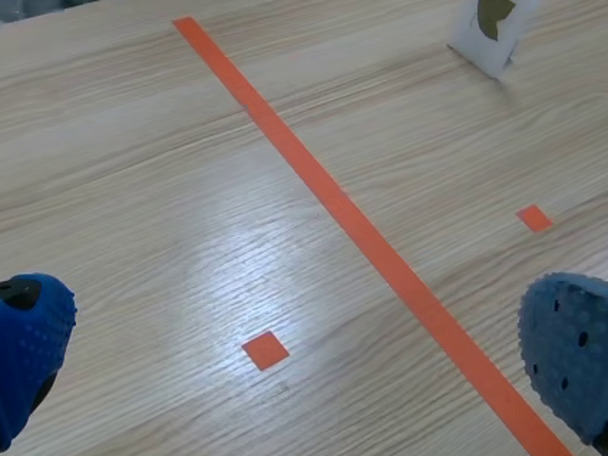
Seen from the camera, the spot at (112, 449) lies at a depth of 26.7cm.
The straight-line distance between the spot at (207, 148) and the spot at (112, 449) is 21.2cm.
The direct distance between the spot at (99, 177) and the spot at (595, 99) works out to 38.2cm.
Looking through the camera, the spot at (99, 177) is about 37.2cm away.
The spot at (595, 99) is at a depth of 46.9cm.
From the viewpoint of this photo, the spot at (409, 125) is 42.8cm away.
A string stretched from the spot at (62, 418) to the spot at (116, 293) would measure 7.7cm.
